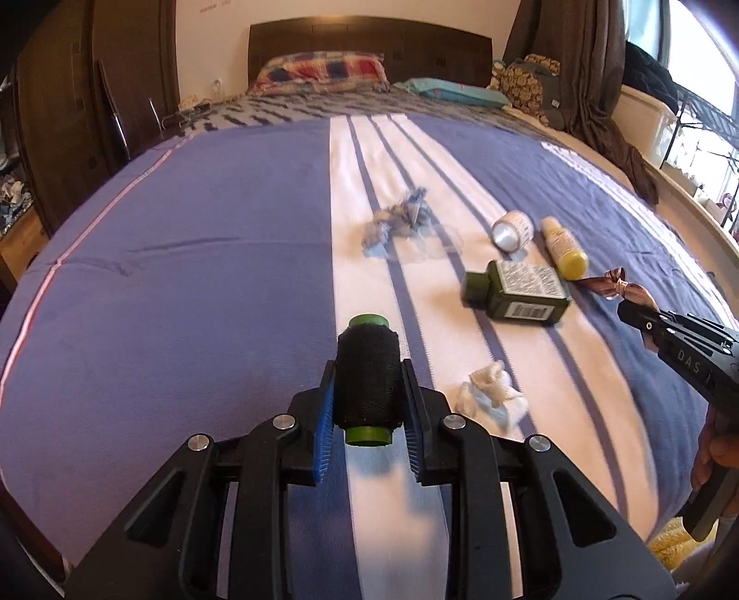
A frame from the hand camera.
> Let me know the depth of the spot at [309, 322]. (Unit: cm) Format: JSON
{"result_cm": 17.9}
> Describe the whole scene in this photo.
A black gripper holds a spool of black thread over a bed with a blue and white striped cover. A dark green bottle, a small white container, a yellowish bottle and some crumpled items lie on the cover, while a second gripper reaches in from the right. Pillows and a dark headboard are at the far end, with brown curtains and a bright window on the right.
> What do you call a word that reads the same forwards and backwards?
It is called a palindrome.
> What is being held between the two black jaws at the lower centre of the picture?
It is a spool of black thread with green ends.
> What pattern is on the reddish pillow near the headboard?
It has a plaid pattern.
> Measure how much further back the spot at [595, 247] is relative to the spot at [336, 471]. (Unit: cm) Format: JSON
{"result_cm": 14.7}
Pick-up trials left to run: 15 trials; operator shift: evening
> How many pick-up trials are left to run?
15 trials
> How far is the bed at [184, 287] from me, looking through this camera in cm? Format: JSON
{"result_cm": 19.5}
